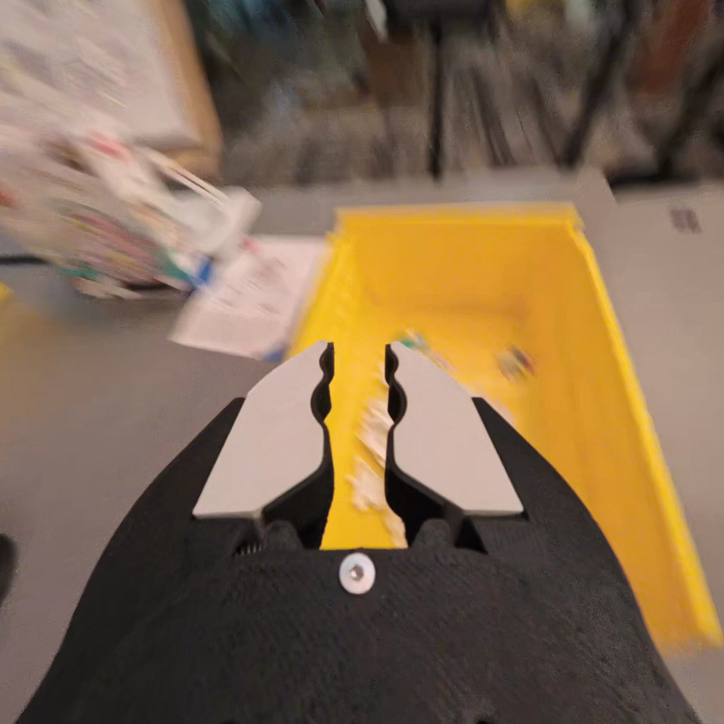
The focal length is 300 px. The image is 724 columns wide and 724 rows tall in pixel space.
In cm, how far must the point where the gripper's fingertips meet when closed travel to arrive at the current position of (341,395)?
15.8

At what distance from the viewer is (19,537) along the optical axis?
27.7 centimetres

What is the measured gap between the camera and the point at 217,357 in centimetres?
36.4

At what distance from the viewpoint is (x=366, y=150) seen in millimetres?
2128

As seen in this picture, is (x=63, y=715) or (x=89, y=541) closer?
(x=63, y=715)

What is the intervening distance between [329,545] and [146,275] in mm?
399

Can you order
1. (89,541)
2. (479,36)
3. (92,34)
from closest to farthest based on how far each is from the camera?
(89,541), (92,34), (479,36)

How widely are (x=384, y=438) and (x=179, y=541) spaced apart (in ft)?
0.732

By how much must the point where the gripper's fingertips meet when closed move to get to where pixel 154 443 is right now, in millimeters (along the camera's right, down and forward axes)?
(-212, 91, 167)

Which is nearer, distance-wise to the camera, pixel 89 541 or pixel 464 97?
pixel 89 541

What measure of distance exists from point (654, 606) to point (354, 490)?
0.606 feet

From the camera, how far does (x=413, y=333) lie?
339 mm

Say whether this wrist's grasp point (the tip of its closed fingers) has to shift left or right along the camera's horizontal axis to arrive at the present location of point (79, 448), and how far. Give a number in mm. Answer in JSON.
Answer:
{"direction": "left", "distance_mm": 296}

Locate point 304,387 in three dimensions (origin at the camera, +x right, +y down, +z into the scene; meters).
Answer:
(-0.019, 0.008, 0.099)

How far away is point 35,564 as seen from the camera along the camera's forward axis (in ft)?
0.862

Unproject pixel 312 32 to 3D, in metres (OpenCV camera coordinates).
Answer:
(-0.659, -4.375, 4.035)

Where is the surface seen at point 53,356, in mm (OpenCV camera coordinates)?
(-407, -7, 401)

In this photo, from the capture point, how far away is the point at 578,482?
0.208 metres

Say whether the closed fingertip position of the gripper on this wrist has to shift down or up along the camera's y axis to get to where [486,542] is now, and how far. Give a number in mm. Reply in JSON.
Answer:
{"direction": "down", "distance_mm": 41}

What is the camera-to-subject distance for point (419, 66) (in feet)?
8.416

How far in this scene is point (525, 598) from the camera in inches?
1.86

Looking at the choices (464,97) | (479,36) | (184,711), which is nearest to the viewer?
(184,711)

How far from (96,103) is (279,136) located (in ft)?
8.745

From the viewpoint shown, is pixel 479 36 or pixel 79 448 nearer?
pixel 79 448

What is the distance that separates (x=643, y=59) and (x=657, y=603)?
306.5cm

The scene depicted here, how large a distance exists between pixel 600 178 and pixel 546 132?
204.3cm

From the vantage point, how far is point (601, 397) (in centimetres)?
19.6
